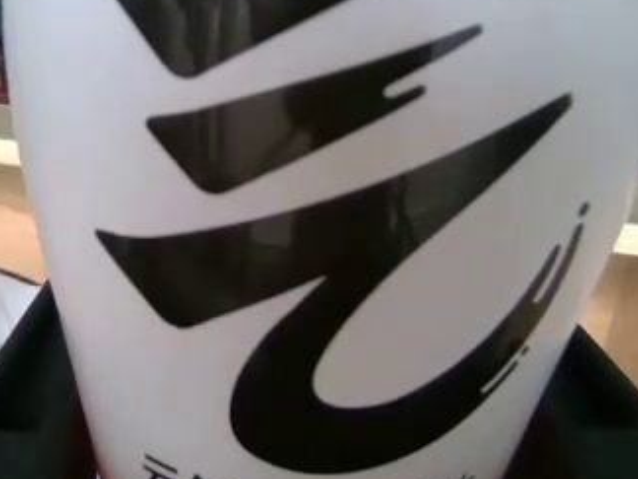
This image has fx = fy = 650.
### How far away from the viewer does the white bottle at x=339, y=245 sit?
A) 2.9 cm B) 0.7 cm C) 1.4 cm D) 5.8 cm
D

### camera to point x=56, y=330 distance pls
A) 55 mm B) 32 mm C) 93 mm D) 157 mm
C

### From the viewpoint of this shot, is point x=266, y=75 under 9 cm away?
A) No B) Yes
B

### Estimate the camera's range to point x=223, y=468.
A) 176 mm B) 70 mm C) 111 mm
B

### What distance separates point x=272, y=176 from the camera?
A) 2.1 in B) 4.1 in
A

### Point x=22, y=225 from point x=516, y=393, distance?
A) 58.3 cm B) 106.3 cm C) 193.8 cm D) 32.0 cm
A

